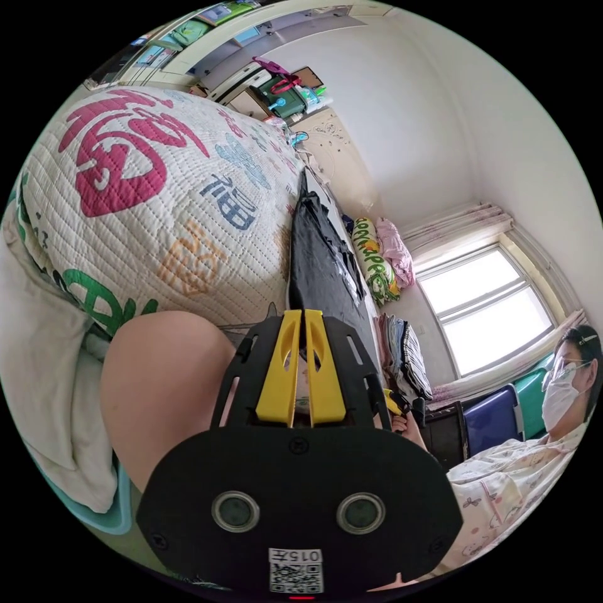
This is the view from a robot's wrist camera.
Input: Estimate depth: pixel column 251, row 239. In mm, please. Roughly is fine. Number only.
Output: 199
Input: What distance is pixel column 211, row 167 from the camera at (mm)? Roughly is fine. Number only.
Output: 168
Input: Pixel column 443, row 330 is how far from the camera (mm)? Roughly is fine. Number only.
Output: 1426
Input: What distance is pixel column 387, row 188 from the camera at (mm)? Roughly is fine. Number only.
Output: 1990
Input: Tell me the distance from the viewpoint to pixel column 250, row 167. In mm, please. Roughly is fine. Number only.
Output: 293
